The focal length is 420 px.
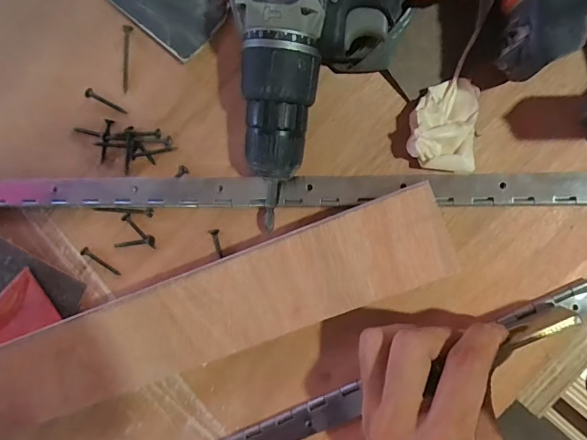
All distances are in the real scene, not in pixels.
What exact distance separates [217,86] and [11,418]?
29.0 centimetres

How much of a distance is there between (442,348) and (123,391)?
0.228m

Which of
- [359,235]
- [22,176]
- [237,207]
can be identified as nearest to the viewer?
[359,235]

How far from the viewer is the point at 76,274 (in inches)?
12.95

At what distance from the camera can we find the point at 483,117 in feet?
0.907

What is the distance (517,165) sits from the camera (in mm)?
269

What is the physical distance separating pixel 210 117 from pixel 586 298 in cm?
28.3

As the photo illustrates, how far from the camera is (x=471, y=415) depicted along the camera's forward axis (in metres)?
0.209

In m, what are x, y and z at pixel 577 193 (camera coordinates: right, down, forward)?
(0.183, -0.017, 0.259)

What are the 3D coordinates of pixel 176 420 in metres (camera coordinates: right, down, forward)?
(-0.085, 0.147, 0.313)

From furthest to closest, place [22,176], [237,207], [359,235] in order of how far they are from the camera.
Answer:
[22,176] > [237,207] > [359,235]

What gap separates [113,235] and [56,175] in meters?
0.067

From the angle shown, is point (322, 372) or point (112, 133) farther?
point (112, 133)

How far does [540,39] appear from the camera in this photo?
21.7cm

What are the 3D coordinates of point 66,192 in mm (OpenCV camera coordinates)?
(-171, -20, 328)

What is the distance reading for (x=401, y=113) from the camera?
28.6 centimetres

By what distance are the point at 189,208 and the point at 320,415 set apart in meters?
0.174

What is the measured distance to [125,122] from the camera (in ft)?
1.059

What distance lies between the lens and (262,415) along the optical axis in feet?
0.987

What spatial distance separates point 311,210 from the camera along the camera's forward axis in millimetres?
291

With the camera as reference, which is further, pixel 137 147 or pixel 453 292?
pixel 137 147

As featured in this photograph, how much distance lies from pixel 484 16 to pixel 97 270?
1.073ft

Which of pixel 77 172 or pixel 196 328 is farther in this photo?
pixel 77 172
